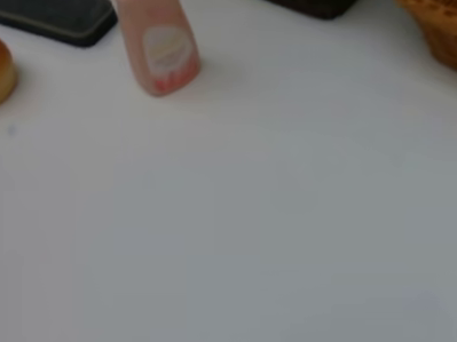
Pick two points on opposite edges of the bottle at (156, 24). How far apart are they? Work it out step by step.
Actual size ≈ 4.9 cm
Opposite edges: (123, 33), (185, 17)
Size in pixels = sqrt((185 - 123)^2 + (33 - 17)^2) = 64 px
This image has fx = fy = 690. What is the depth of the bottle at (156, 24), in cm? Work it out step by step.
Depth = focal length * actual size / size in pixels = 690 * 4.9 / 64 = 52.8 cm
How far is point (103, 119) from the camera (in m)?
0.54
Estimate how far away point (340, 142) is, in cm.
51.3
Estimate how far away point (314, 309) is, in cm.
42.8
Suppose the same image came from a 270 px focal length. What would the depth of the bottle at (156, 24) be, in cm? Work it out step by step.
Depth = focal length * actual size / size in pixels = 270 * 4.9 / 64 = 20.7 cm
